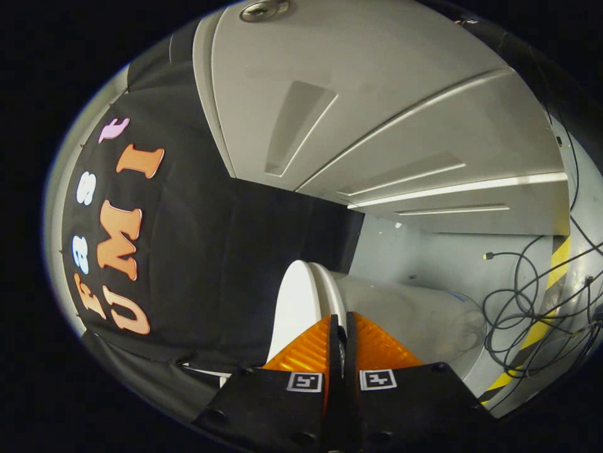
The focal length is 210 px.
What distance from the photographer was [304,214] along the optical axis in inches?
34.19

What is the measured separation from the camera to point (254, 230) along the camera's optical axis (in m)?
0.81

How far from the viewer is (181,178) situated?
66.8 cm

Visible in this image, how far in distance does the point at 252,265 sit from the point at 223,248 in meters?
0.15

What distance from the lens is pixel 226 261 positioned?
2.606 feet

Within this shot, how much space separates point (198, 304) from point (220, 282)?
0.17 meters

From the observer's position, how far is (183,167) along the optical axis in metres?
0.66

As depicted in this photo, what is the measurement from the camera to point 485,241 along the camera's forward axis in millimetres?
271

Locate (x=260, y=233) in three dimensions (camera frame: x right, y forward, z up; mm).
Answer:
(-165, 821, -29)

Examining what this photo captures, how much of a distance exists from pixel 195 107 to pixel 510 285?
3.635 feet

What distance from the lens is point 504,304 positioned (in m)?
0.19

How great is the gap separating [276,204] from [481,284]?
0.74m

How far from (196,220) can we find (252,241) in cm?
24.8

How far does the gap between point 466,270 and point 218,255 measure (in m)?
0.81

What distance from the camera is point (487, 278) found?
24.8 cm

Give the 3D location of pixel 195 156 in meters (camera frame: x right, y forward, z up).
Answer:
(-0.417, 0.667, 0.297)

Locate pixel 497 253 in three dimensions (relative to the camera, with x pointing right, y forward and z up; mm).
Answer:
(338, 235, -52)

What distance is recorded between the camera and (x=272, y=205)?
0.81m
